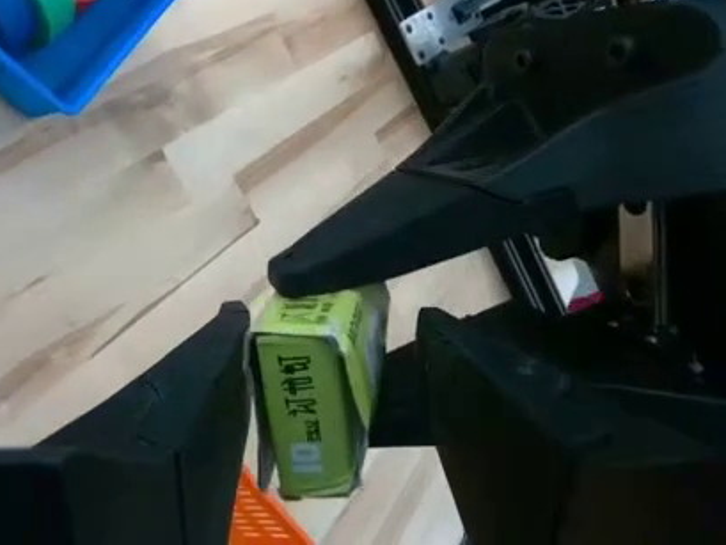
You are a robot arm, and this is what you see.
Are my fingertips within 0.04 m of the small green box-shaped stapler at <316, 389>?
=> yes
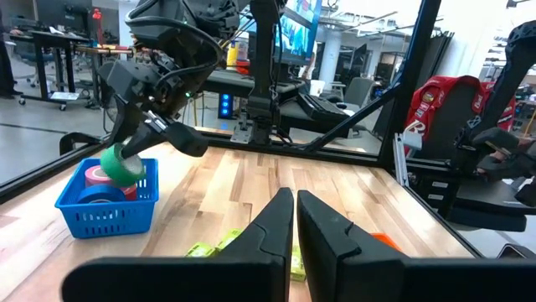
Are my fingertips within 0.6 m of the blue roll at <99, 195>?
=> yes
